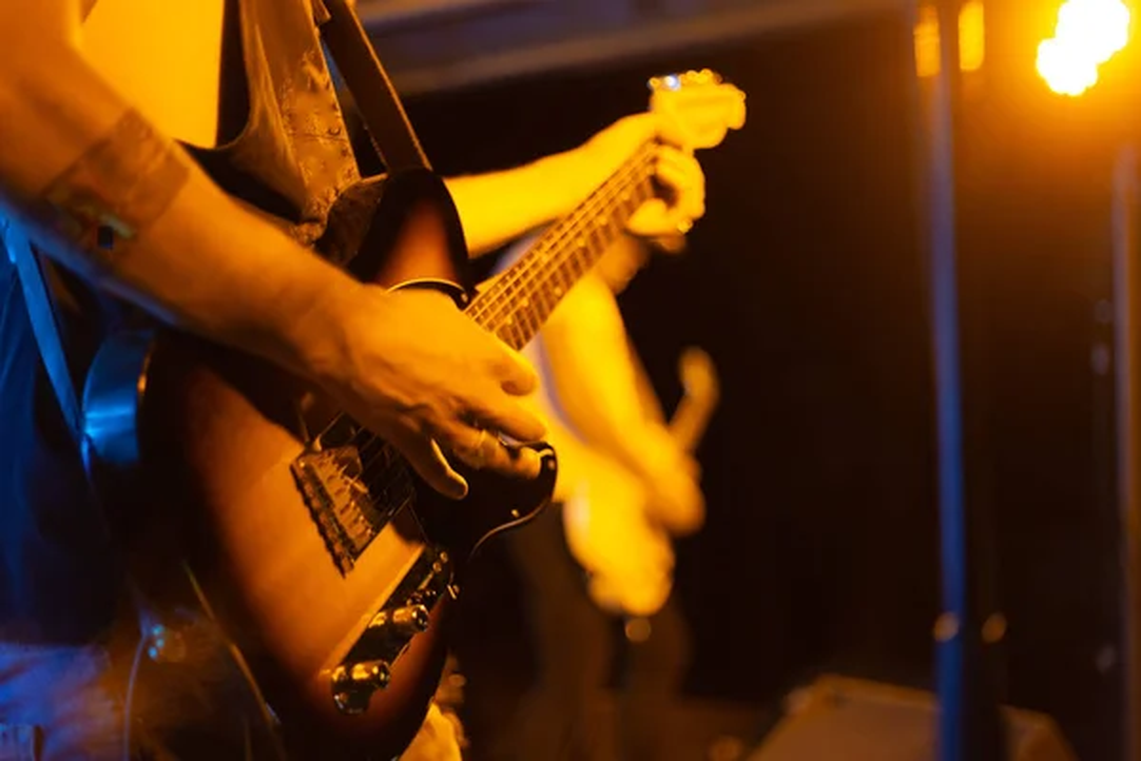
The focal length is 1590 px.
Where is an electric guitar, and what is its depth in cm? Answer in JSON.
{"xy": [335, 484], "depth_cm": 179.3}
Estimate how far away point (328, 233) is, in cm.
186.2
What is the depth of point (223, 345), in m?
1.667
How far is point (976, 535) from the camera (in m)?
2.628
